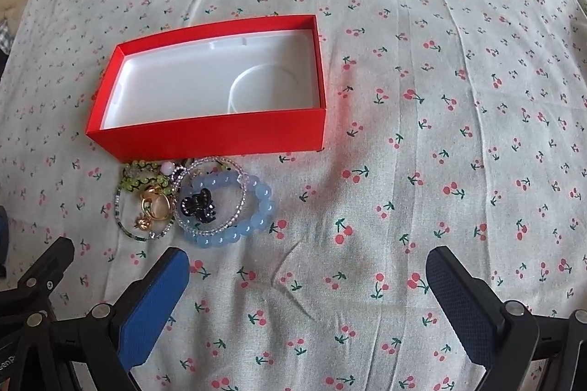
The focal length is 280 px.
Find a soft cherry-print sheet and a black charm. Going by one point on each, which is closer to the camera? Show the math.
Soft cherry-print sheet: at (410, 87), depth ~ 23.3 cm
Black charm: at (199, 207), depth ~ 19.2 cm
Compare the depths: 19.2 < 23.3
Closer to the camera: black charm
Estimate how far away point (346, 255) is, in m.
0.188
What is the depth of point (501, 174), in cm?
20.3
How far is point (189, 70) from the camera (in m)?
0.206
